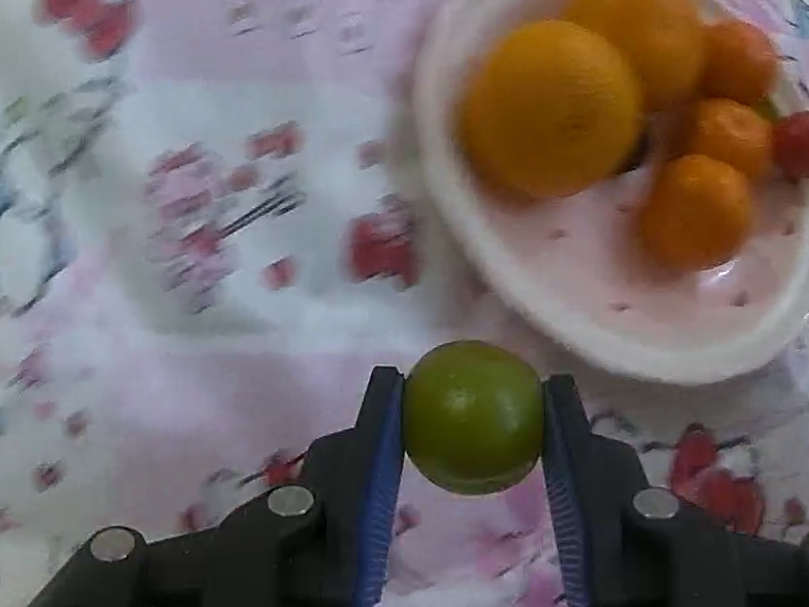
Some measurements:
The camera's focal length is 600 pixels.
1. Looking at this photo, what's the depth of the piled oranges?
18.7 cm
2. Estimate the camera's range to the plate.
21.3 cm
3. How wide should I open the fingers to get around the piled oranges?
6.7 cm
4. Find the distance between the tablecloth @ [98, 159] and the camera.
16.6 cm
